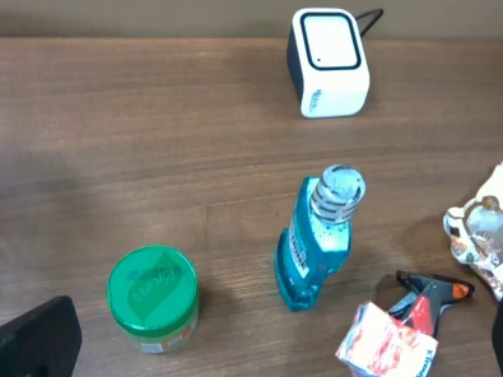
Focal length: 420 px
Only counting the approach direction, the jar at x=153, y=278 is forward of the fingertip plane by 17 cm.
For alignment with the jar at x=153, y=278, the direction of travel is left.
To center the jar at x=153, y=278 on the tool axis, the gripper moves 10 cm left and 14 cm down.
